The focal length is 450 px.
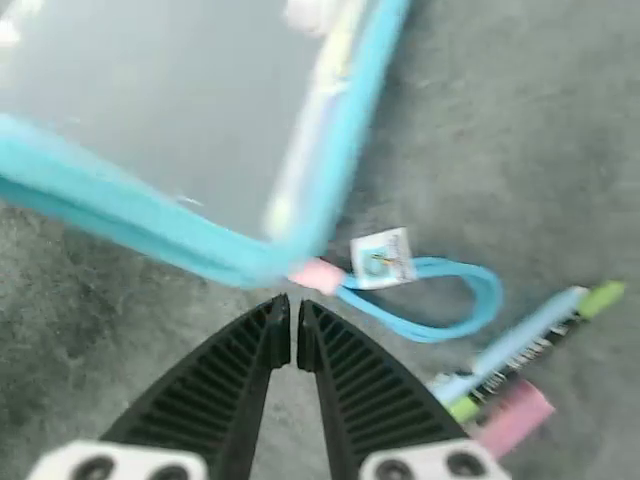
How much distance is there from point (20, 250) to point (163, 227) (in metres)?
0.098

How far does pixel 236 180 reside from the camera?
22.9 centimetres

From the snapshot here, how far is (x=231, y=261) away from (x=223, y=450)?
123mm

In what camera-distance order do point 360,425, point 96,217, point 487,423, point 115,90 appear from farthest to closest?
point 487,423
point 115,90
point 96,217
point 360,425

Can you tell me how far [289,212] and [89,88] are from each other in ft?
0.371

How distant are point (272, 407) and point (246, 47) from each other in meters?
0.185

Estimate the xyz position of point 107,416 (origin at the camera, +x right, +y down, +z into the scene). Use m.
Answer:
(-0.116, 0.092, 0.237)

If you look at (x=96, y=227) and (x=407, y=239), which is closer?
(x=96, y=227)

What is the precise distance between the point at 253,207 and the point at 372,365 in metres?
0.142

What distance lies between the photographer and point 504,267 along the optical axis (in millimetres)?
243

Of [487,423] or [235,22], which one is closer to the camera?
[235,22]

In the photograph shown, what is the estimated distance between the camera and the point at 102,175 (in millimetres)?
171

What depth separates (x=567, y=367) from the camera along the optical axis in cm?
25.0

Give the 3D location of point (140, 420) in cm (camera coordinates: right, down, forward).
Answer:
(-3.4, 3.3, 8.2)

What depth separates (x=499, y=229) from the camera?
0.788 ft

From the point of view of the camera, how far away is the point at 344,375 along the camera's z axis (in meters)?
0.102

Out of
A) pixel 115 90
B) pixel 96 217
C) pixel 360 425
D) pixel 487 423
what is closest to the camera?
pixel 360 425

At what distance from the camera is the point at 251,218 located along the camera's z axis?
0.231m

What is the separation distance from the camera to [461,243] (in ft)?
0.786

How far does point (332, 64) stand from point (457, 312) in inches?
5.71

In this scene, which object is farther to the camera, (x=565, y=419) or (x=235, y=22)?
(x=565, y=419)

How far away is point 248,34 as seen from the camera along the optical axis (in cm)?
22.2

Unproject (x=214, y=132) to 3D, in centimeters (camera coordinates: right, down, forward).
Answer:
(-5.7, -5.4, 22.5)
